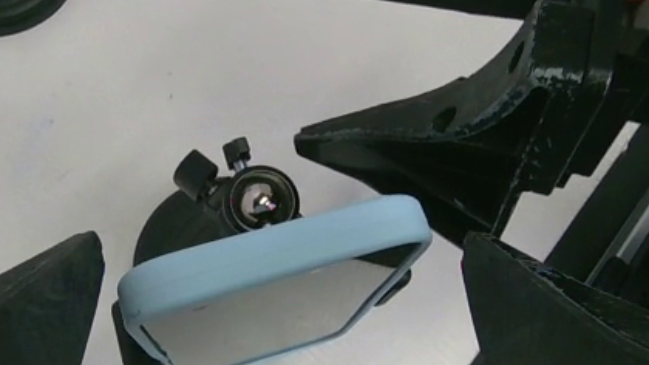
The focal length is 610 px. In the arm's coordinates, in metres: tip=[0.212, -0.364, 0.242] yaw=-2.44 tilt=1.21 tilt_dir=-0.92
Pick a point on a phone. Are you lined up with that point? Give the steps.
Phone: pixel (220, 305)
Going straight down, the gripper lands at: (281, 246)
Error right in the picture: about -0.015 m
Error up in the picture: about -0.015 m
Picture right, in the arm's axes = (cos(yaw), sin(yaw)) = (cos(-2.44), sin(-2.44)) = (-0.764, -0.645)
Picture up, in the arm's axes = (-sin(yaw), cos(yaw)) = (0.645, -0.764)
Move = error right * picture right + error up * picture up = -0.015 * (-0.764, -0.645) + (-0.015) * (0.645, -0.764) = (0.002, 0.021) m
Goal = tip + move = (0.212, -0.364) + (0.002, 0.021) = (0.214, -0.343) m
Length of the move = sqrt(0.002^2 + 0.021^2) = 0.021 m
Lined up (within 0.02 m)? 0.021 >= 0.02, so no
